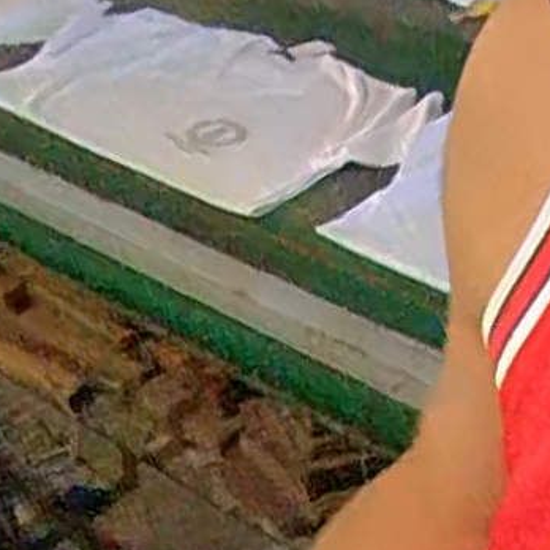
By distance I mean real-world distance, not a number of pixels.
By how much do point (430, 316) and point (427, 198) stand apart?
0.219m

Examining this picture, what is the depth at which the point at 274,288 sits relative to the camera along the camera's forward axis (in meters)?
1.009

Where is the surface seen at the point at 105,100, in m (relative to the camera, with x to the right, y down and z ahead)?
(-0.210, -0.215, 1.304)

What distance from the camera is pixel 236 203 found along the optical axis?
1.154 m

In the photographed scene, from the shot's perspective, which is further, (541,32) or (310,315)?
(310,315)

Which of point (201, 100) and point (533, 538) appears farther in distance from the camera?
point (201, 100)

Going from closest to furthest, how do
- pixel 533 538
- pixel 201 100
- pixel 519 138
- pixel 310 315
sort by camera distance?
1. pixel 533 538
2. pixel 519 138
3. pixel 310 315
4. pixel 201 100

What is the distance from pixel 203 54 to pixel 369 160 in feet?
1.169

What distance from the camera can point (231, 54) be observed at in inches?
57.49

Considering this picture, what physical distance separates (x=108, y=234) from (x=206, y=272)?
0.391ft

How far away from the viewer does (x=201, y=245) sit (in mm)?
1075

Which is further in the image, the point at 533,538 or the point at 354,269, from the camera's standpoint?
the point at 354,269

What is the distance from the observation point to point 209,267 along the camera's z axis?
104.1cm

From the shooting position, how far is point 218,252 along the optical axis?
106.9 centimetres

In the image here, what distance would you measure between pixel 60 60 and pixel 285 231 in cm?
49.8

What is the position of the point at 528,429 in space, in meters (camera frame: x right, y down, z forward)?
(0.074, 0.045, 0.304)

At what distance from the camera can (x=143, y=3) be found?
1.630 meters

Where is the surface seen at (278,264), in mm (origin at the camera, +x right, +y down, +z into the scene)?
(4, -10, 1053)

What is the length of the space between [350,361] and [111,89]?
1.901 ft

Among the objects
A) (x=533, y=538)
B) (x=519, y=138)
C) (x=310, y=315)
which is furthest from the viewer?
(x=310, y=315)

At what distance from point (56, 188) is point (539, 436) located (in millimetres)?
903

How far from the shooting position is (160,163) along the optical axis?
4.033 ft

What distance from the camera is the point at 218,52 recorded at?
57.74 inches
